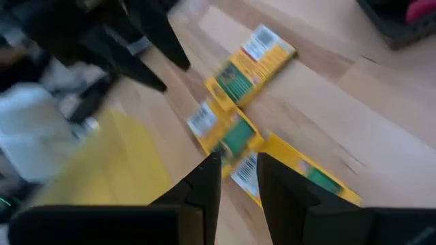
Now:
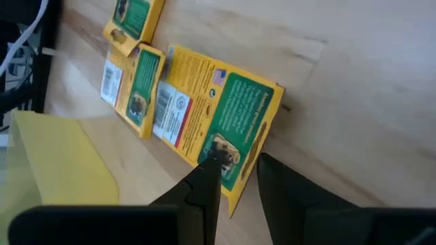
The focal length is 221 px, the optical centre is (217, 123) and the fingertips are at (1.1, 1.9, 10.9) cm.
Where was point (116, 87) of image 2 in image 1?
[207, 127]
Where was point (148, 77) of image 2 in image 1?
[240, 138]
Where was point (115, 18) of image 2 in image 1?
[219, 79]
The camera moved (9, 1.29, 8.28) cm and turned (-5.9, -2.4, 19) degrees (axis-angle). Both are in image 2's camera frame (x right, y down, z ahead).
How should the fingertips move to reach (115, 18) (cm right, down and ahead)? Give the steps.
In image 1: (219, 79)
Lens distortion: small
Without the rotation = (219, 79) rotated by (5.9, 2.4, -19) degrees = (210, 55)
Parallax in x = 210 - 115 = 95 px
Pixels from centre = 210 - 217 = -7 px
Depth = (focal length * move right - pixels from centre * move ahead) / parallax = (221 * 9 - (-7) * 8.28) / 95 = (1989 - (-57.96)) / 95 = 2046.96 / 95 = 21.5 cm
Right of the camera = (x - centre x) * depth / focal length = (115 - 217) * 21.5 / 221 = -9.9 cm
Down from the camera = (y - centre y) * depth / focal length = (18 - 123) * 21.5 / 221 = -10.2 cm
Offset = (right, down, depth) - fingertips = (-9.9, -10.2, 21.5) - (1.1, 1.9, 10.9) = (-11.0, -12.1, 10.6) cm
Is that point where the fingertips would close? no
